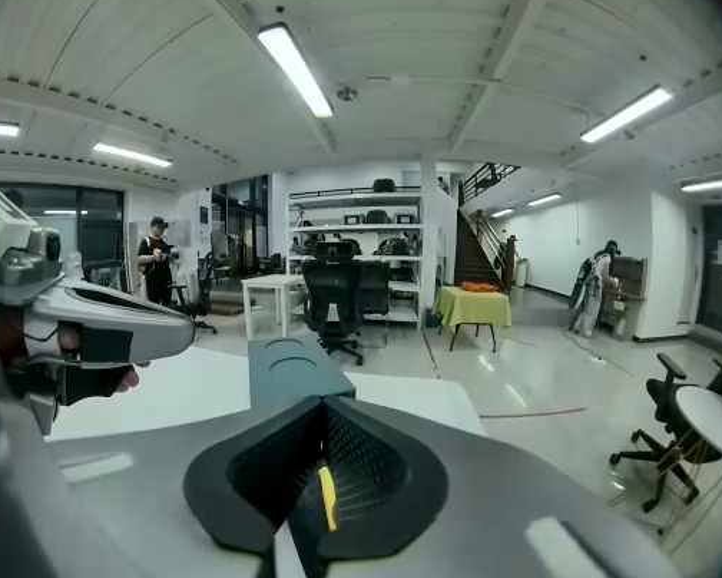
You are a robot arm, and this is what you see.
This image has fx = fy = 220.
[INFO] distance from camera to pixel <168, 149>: 231.3 cm
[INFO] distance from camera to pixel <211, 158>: 284.4 cm
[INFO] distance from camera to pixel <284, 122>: 244.2 cm
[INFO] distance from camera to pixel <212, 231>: 483.9 cm
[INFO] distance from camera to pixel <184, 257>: 378.3 cm
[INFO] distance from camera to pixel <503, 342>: 265.9 cm
